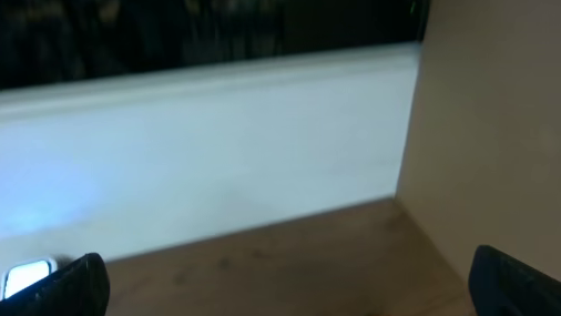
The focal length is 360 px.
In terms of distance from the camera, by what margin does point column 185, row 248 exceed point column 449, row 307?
About 4.8 inches.

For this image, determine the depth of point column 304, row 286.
About 28.5 inches from the camera.

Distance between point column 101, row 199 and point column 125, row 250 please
Roughly 5.7 inches in a straight line.

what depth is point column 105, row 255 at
It's roughly 29.7 inches from the lens.

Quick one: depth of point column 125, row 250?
About 30.0 inches.

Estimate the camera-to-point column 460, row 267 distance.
Maybe 28.8 inches.

